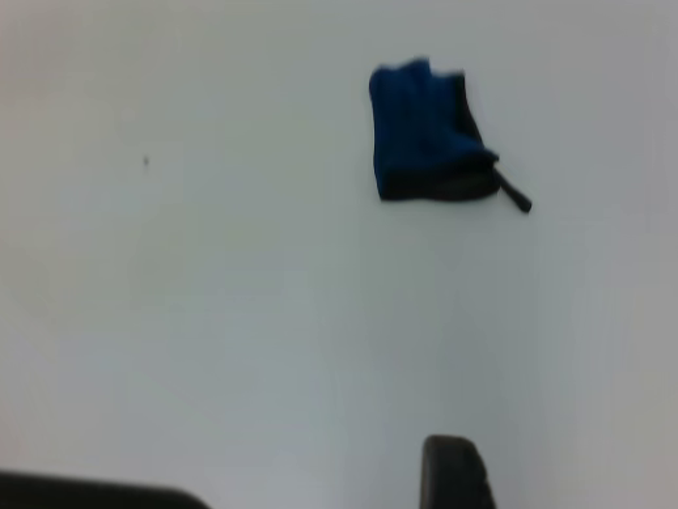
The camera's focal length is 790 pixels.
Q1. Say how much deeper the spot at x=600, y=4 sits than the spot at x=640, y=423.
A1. 14.8 cm

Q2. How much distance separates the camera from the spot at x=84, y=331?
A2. 57.9 cm

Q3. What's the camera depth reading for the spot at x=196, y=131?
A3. 65.0 cm

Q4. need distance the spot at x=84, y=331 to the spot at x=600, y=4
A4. 50.9 cm

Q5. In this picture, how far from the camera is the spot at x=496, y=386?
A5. 56.8 cm

